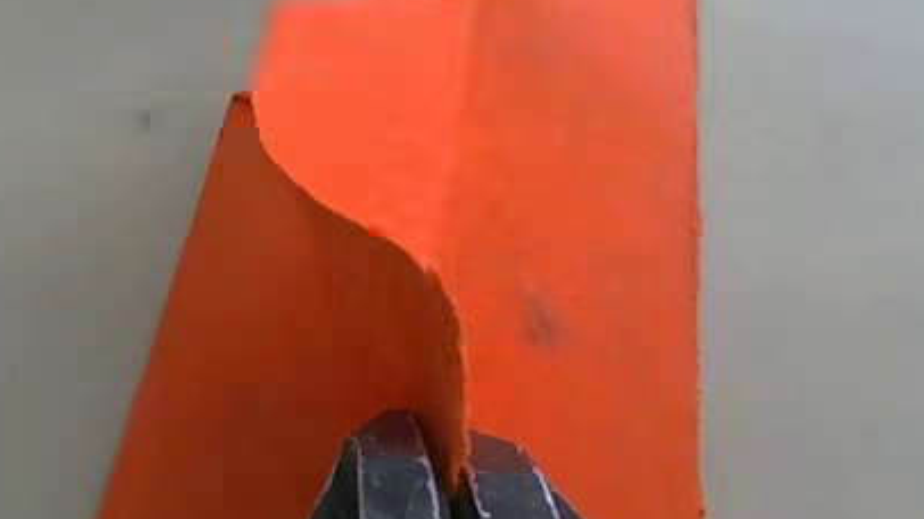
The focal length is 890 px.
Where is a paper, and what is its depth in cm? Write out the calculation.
Position in the image: (447, 221)
Endpoints: (174, 282), (695, 282)
Span in the image = 695 - 174 = 521 px
True span ≈ 7.5 cm
Depth = focal length · true span / span in the image = 890 · 7.5 / 521 = 12.8 cm
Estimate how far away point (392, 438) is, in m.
0.082
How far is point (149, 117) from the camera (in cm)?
13.8
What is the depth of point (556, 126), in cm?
13.4
